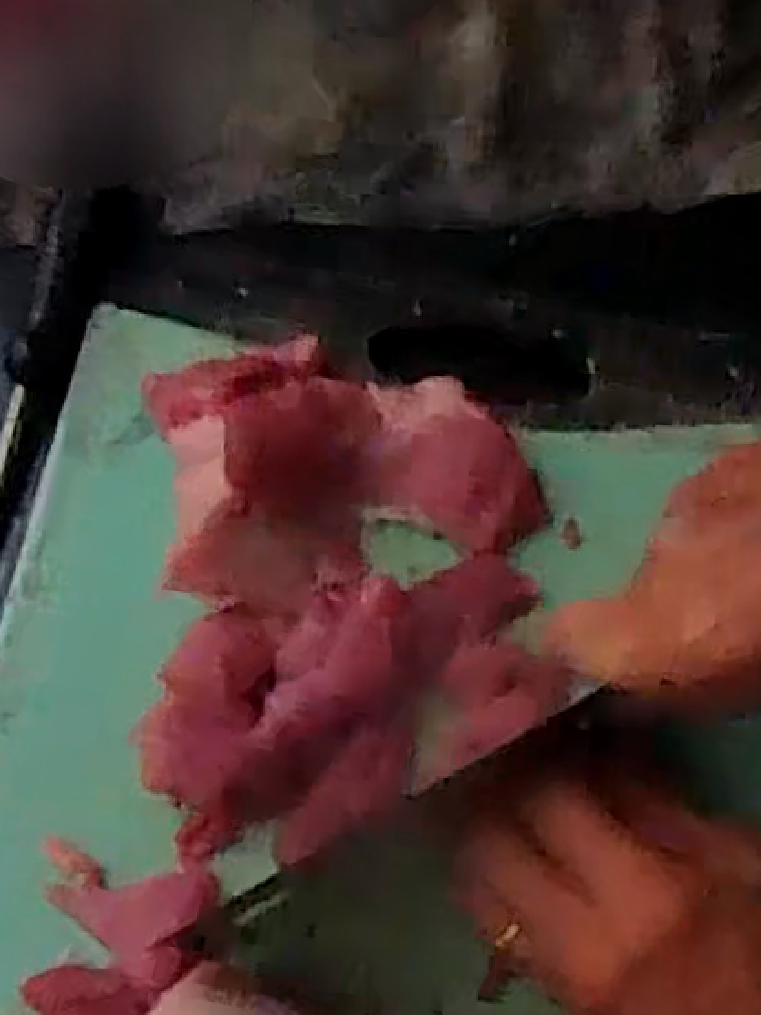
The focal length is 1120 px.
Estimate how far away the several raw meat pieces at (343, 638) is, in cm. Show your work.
Endpoints: (294, 338), (294, 864)
Actual span ≈ 18.0 cm
Span in pixels = 864 − 338 = 526 px
Depth = focal length × actual span / span in pixels = 1120 × 18.0 / 526 = 38.3 cm
